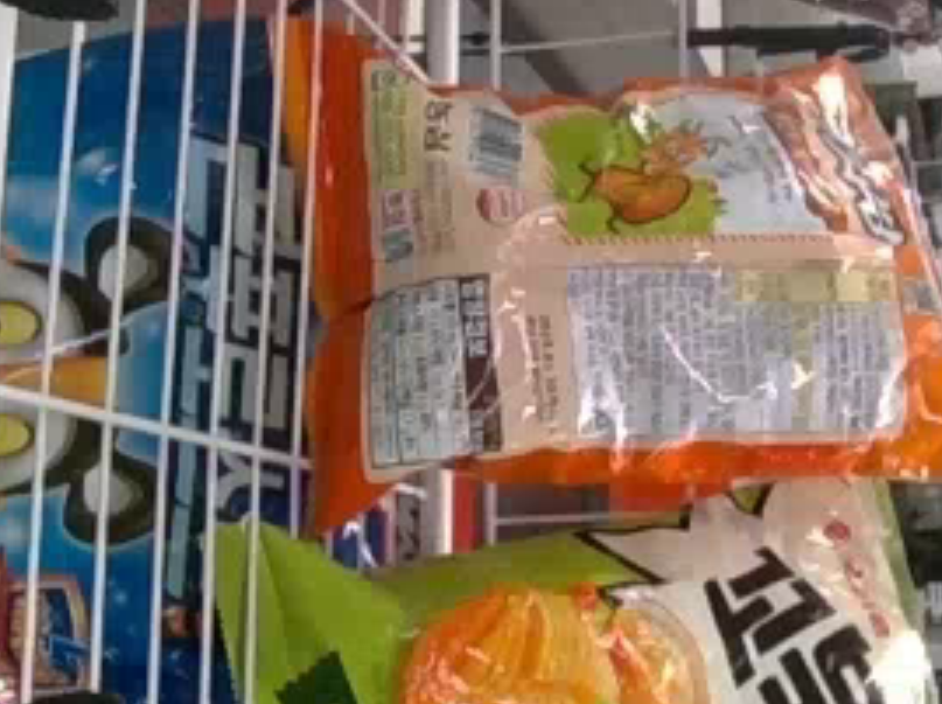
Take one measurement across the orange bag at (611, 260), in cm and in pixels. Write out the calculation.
True span ≈ 20.4 cm
Opposite edges: (314, 281), (926, 239)
Span in the image = √((926 - 314)² + (281 - 239)²) = 613 px
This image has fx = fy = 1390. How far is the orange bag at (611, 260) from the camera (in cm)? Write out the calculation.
Distance from the camera = focal length × true span / span in the image = 1390 × 20.4 / 613 = 46.3 cm
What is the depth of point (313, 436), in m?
0.42
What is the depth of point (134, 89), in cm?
47.2
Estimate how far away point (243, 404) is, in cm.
46.7
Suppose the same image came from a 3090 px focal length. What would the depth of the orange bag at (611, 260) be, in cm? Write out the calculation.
Distance from the camera = focal length × true span / span in the image = 3090 × 20.4 / 613 = 102.8 cm
